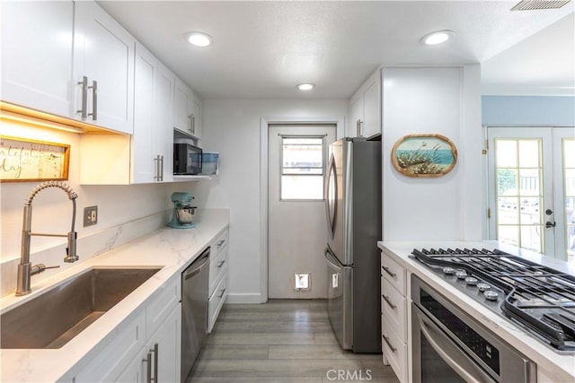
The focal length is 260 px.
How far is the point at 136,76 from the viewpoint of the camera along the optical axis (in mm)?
1649

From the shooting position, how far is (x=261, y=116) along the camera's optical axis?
9.81ft

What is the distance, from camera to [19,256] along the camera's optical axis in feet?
3.86

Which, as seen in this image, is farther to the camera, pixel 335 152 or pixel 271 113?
pixel 271 113

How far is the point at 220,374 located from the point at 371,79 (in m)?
2.65

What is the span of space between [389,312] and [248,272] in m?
1.64

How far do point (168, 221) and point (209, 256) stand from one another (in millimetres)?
967

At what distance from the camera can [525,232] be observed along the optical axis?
2.98 metres

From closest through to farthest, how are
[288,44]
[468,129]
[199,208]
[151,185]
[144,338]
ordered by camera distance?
1. [144,338]
2. [288,44]
3. [468,129]
4. [151,185]
5. [199,208]

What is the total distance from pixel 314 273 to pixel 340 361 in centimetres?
113

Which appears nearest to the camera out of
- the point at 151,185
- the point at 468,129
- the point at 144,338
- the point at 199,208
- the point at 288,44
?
the point at 144,338

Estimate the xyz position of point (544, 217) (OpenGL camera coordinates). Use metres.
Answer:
(2.96, -0.30, -2.96)

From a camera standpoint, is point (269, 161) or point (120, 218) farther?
point (269, 161)

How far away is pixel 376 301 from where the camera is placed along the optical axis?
206 cm

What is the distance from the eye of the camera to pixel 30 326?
1.07m

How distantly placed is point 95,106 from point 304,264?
2.52 metres

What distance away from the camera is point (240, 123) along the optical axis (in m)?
2.99

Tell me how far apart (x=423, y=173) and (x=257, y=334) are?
203 cm

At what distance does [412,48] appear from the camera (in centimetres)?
181

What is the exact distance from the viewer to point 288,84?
98.2 inches

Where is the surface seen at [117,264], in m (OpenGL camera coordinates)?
(-0.99, -0.42, -1.49)

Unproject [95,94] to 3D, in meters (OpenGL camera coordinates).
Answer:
(-0.93, 0.47, -1.25)

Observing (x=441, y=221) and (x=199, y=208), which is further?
(x=199, y=208)
